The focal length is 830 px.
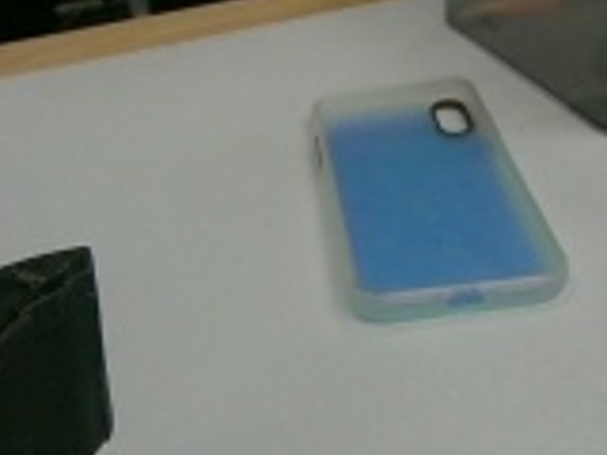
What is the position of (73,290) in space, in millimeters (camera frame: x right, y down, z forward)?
(-23, 6, 87)

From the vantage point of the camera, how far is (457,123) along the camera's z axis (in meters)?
0.364

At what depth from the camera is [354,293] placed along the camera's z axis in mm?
275

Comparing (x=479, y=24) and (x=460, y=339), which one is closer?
(x=460, y=339)

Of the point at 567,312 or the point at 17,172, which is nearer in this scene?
the point at 567,312

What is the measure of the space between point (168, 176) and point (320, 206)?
6.9 cm

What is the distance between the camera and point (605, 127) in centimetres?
34.9

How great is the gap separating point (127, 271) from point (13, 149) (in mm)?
112

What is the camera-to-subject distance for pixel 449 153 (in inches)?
13.48

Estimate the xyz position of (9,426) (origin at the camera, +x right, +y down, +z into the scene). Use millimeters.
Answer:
(-25, 17, 75)

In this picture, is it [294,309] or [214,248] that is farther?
[214,248]

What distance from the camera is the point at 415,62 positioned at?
41.7 centimetres

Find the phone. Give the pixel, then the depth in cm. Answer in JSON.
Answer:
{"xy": [434, 202], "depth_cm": 31.4}

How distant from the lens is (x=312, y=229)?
311mm

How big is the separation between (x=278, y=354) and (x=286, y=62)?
0.213 meters

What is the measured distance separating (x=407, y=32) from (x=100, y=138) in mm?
174

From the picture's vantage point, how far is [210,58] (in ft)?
1.450

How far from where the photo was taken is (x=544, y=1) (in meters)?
0.359
